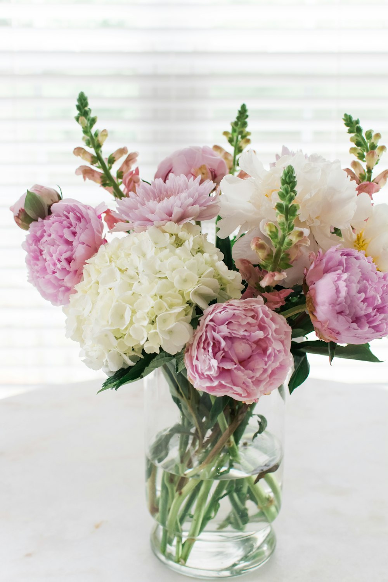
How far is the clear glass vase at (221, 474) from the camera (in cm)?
68.0
